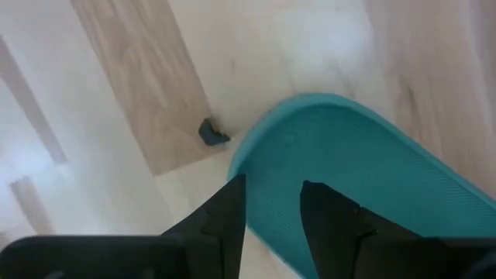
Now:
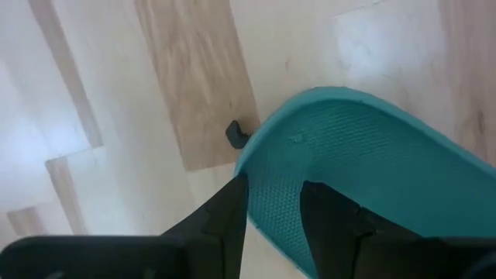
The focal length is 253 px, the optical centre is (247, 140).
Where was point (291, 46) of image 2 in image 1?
[234, 46]
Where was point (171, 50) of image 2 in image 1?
[122, 61]
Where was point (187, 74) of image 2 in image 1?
[140, 82]
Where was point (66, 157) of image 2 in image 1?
[30, 177]
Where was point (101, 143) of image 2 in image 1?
[65, 160]
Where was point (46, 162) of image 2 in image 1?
[11, 185]
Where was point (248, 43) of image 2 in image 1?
[194, 47]
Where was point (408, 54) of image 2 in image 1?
[340, 43]
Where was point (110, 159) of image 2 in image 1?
[76, 173]
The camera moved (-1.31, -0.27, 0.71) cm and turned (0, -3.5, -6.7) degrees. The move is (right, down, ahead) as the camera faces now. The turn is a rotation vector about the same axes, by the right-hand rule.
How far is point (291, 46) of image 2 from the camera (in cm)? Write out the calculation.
Match in image 1: (234, 46)
Lens distortion: small
Corrected for the turn = (234, 46) rotated by (0, 3.5, 6.7) degrees = (260, 46)
Parallax in x = 260 - 291 = -31 px
Pixels from centre = 260 - 247 = 13 px
Depth = (focal length * move right - pixels from centre * move ahead) / parallax = (253 * (-1.31) - 13 * 0.71) / (-31) = (-331.43 - 9.23) / (-31) = -340.66 / (-31) = 11.0 cm
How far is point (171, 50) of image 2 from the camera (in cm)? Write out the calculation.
Match in image 1: (122, 61)
Lens distortion: small
Corrected for the turn = (122, 61) rotated by (0, 3.5, 6.7) degrees = (150, 50)
Parallax in x = 150 - 171 = -21 px
Pixels from centre = 150 - 247 = -97 px
Depth = (focal length * move right - pixels from centre * move ahead) / parallax = (253 * (-1.31) - (-97) * 0.71) / (-21) = (-331.43 - (-68.87)) / (-21) = -262.56 / (-21) = 12.5 cm
